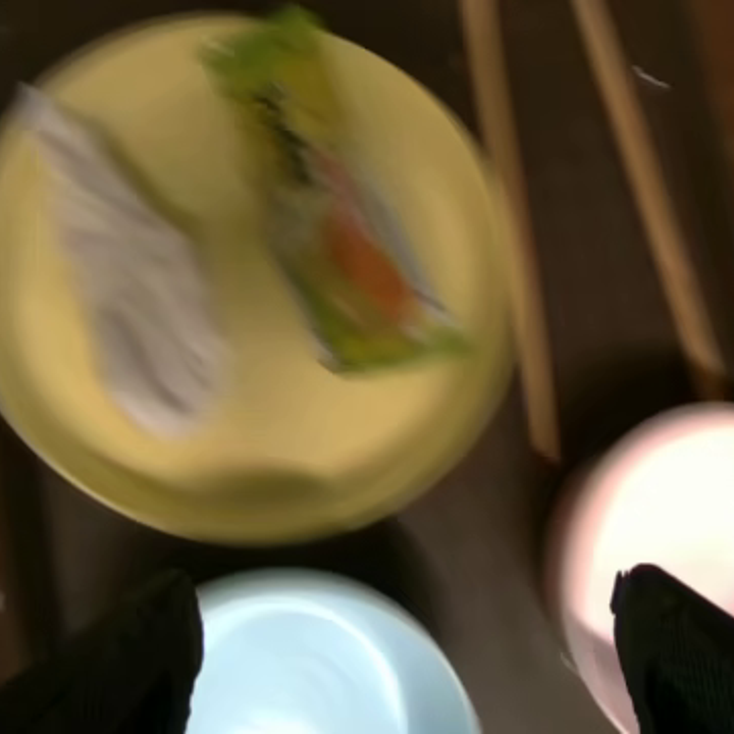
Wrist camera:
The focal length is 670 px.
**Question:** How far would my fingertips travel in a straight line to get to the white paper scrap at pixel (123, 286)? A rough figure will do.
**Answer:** Roughly 16 cm.

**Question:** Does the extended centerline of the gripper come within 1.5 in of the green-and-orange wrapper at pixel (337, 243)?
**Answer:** Yes.

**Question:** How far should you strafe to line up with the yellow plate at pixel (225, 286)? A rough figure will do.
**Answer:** Left: 6 cm.

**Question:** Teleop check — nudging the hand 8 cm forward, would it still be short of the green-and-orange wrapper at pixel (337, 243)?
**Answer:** Yes.

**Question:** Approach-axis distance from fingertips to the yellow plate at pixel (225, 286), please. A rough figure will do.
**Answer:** Roughly 16 cm.

